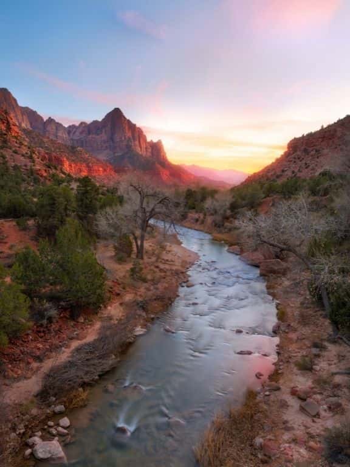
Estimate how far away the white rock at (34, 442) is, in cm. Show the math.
Endpoints: (27, 444), (40, 437)
Real size: about 36.2 cm
Size in pixels = sqrt((40 - 27)^2 + (444 - 437)^2) = 15 px
Focal length: about 280 px
Distance = focal length * real size / size in pixels = 280 * 36.2 / 15 = 675.7 cm
